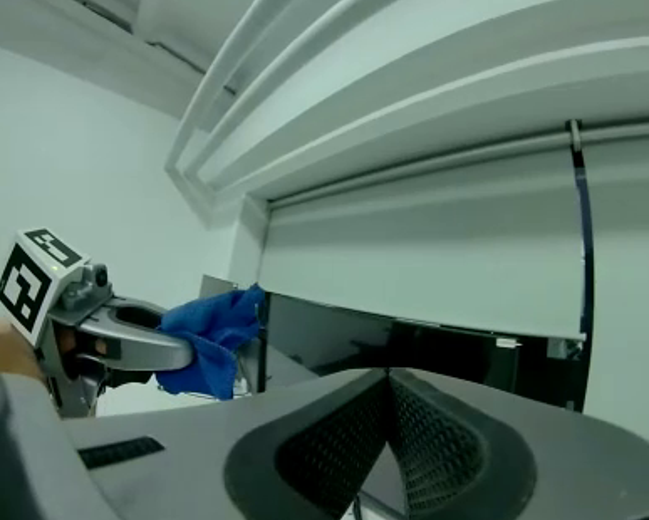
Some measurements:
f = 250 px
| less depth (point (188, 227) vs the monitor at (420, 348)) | The monitor at (420, 348). |
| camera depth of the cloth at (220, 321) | 22.0 centimetres. |
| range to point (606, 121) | 38.7 centimetres. |
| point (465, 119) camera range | 64.2 centimetres. |
